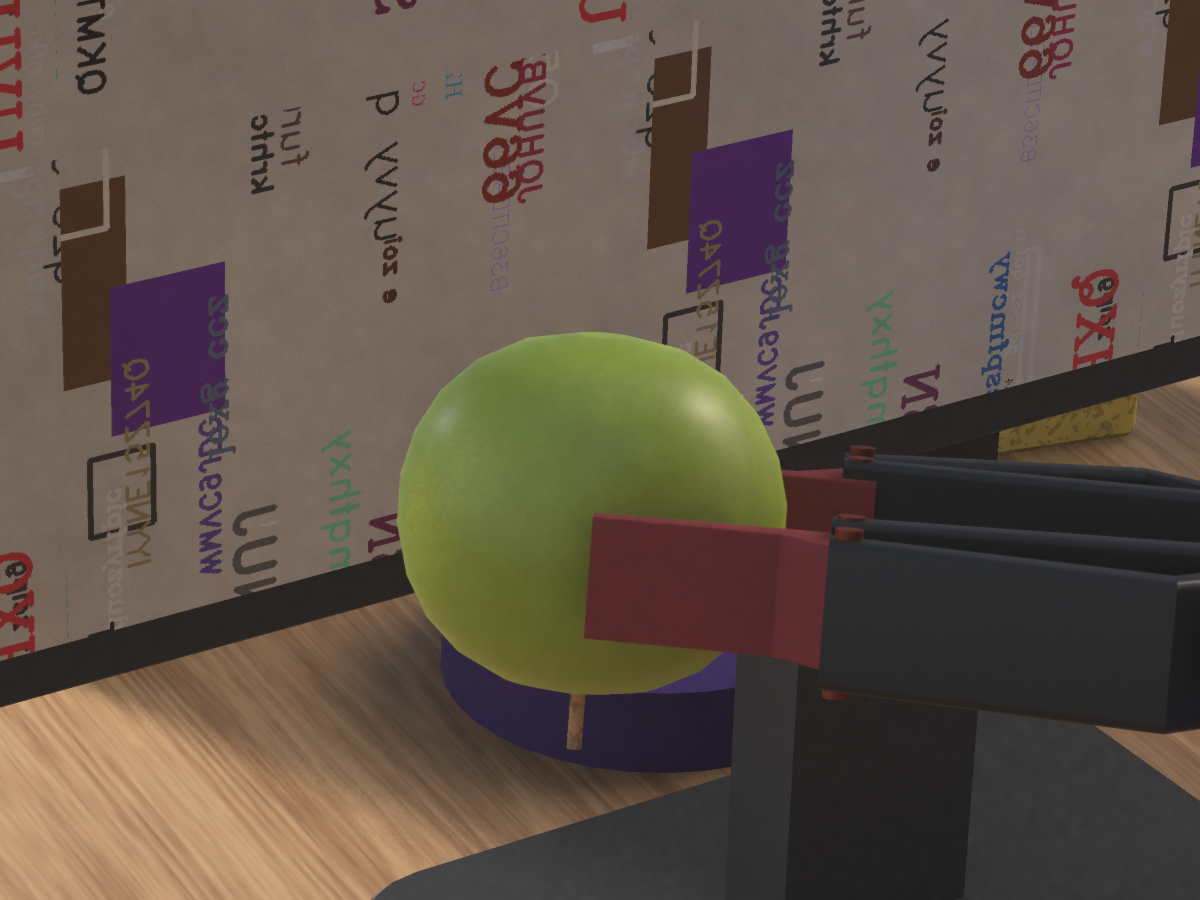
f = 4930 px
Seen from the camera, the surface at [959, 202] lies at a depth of 111.3 cm.
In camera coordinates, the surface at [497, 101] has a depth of 102.9 cm.
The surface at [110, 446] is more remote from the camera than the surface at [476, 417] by 20.2 cm.
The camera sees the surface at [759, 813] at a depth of 118.9 cm.
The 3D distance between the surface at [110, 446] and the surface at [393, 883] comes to 24.1 cm.
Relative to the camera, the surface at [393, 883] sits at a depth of 122.0 cm.
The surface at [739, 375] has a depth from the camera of 109.7 cm.
